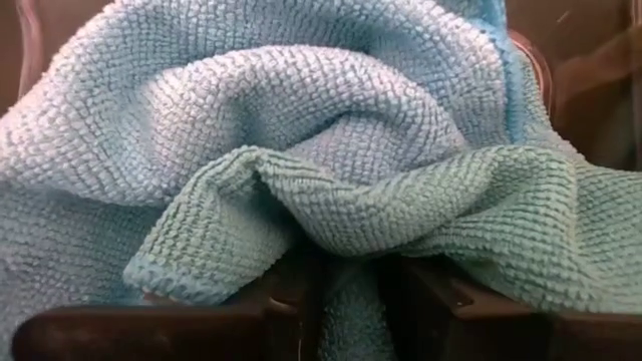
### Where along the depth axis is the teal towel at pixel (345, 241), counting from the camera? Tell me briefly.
Approximately 7.0 cm.

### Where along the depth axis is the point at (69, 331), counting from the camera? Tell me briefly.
Approximately 3.5 cm.

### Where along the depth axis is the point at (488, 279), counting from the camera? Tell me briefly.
Approximately 6.8 cm.

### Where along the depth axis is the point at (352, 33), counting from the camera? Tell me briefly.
Approximately 8.5 cm.

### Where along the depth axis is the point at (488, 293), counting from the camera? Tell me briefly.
Approximately 6.4 cm.

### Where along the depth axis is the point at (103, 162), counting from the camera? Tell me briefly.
Approximately 7.6 cm.

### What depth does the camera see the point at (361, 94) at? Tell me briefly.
7.6 cm.

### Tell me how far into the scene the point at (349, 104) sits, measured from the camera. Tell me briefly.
The depth is 7.7 cm.

